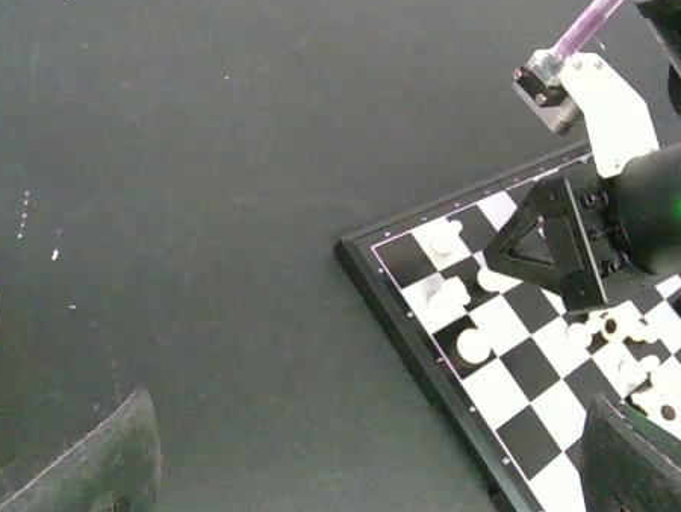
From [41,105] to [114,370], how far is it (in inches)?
6.82

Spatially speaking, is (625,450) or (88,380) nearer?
(625,450)

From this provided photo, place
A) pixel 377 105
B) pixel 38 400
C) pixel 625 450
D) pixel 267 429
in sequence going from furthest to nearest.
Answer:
pixel 377 105
pixel 267 429
pixel 38 400
pixel 625 450

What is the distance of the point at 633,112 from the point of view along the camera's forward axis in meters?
0.275

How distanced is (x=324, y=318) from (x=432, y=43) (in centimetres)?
29.4

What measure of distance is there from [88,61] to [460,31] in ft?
1.067

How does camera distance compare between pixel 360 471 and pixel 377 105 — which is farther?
pixel 377 105

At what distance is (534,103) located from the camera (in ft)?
0.946

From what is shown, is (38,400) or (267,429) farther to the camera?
(267,429)

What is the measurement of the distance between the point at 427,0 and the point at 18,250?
16.37 inches

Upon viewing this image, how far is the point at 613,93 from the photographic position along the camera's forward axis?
27.5 centimetres

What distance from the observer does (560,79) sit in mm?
277

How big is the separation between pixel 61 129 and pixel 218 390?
7.21 inches

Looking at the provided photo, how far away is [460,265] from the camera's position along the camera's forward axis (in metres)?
0.378

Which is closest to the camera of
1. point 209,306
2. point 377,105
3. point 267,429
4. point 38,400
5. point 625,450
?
point 625,450

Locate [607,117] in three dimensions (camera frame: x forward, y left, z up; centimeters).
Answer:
(26.9, -12.5, 6.5)

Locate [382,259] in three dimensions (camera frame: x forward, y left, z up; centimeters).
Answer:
(36.1, -2.6, -0.2)

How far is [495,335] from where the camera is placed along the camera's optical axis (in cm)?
35.9

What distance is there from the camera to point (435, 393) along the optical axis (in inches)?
13.16

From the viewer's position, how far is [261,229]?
36.4cm

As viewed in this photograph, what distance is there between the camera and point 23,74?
366 millimetres

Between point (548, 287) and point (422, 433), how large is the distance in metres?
0.107

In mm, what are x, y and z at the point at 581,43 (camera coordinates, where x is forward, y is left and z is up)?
(280, -118, 104)
